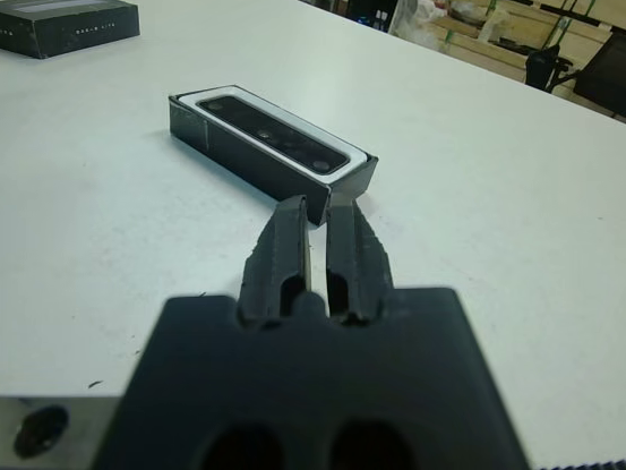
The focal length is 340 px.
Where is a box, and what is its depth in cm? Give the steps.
Location: (228, 147)
Edges: (168, 98), (357, 197)
Size in the image = sqrt((357 - 168)^2 + (197 - 98)^2) = 213 px
True size: about 11.2 cm
Distance from the camera = focal length * true size / size in the image = 340 * 11.2 / 213 = 17.9 cm
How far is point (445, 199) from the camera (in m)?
0.20
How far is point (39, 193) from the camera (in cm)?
13.2
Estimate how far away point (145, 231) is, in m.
0.13
